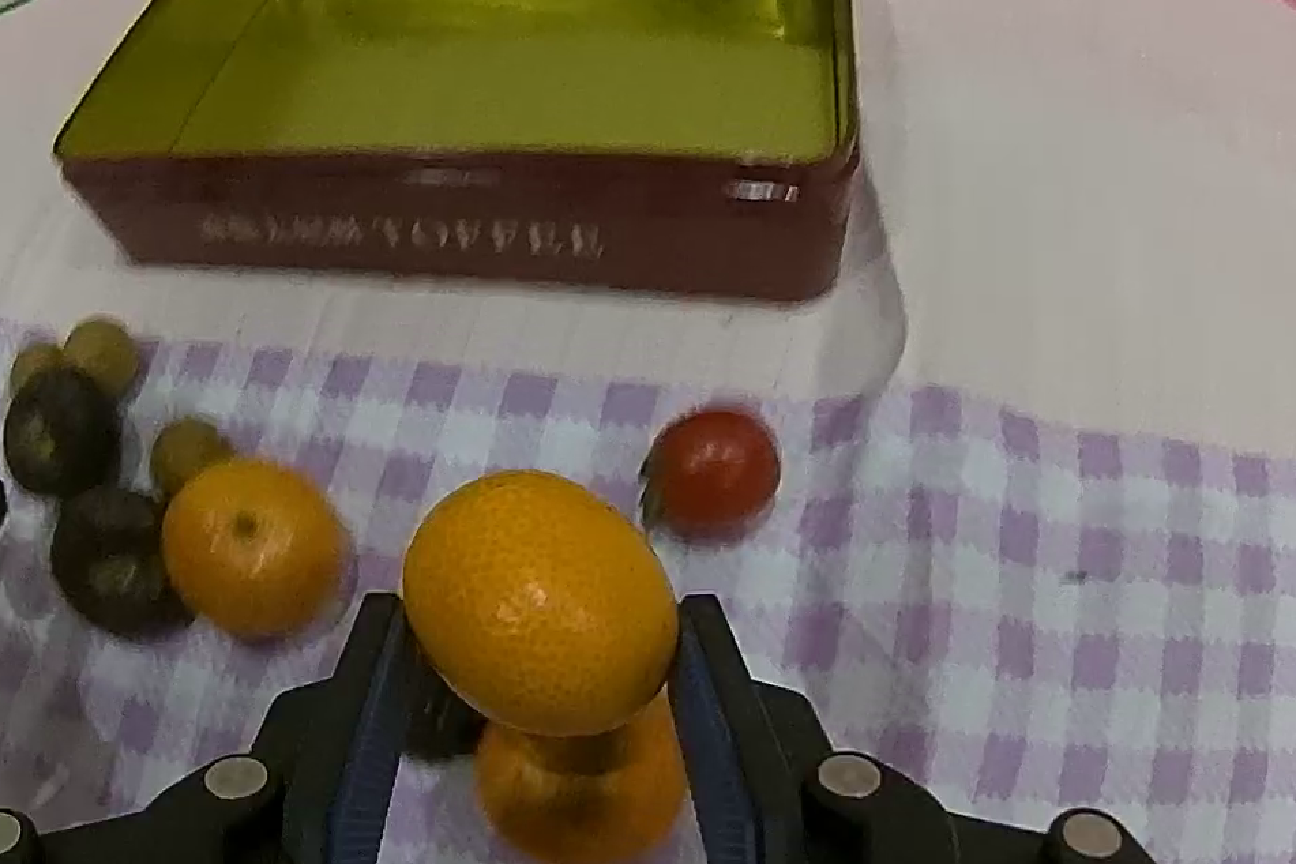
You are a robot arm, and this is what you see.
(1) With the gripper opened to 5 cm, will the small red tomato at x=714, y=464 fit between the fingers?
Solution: yes
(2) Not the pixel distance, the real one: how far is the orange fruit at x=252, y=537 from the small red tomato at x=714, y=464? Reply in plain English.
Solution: The distance is about 9.9 cm.
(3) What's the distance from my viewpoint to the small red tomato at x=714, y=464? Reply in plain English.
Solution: Roughly 17.1 cm.
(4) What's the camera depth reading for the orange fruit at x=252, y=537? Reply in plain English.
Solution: The depth is 17.2 cm.
